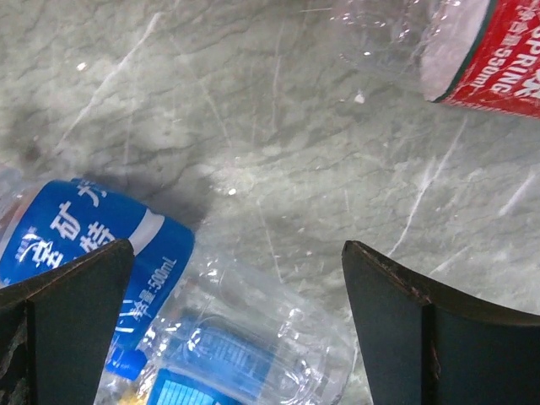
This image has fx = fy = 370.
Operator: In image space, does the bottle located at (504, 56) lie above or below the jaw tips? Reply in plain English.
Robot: In the frame, the bottle located at (504, 56) is above the jaw tips.
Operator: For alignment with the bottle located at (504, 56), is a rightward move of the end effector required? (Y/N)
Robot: Y
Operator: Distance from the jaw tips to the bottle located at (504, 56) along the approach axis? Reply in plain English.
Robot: 3.0 cm forward.
